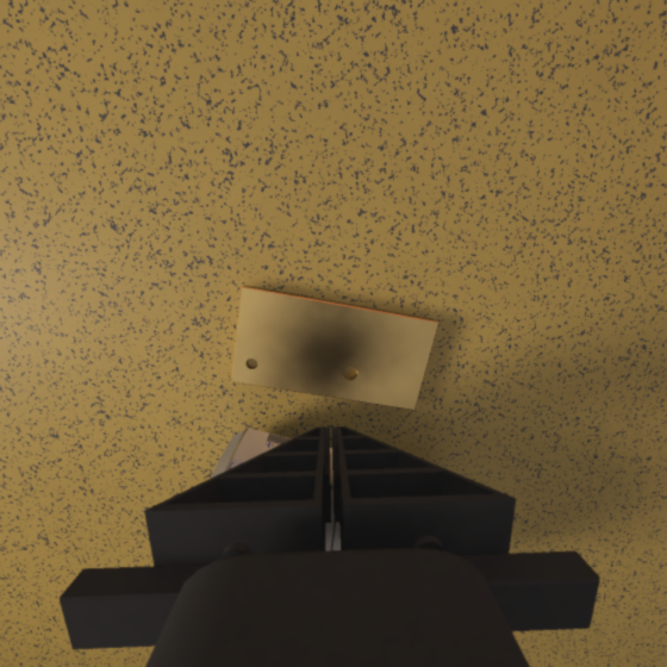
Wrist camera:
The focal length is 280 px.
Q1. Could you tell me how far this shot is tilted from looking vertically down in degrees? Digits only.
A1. 14

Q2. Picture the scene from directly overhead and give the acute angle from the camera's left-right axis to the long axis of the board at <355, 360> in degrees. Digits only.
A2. 10

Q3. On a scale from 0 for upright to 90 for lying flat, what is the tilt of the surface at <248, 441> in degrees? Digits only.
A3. 7

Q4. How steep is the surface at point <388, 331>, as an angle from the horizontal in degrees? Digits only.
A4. 0

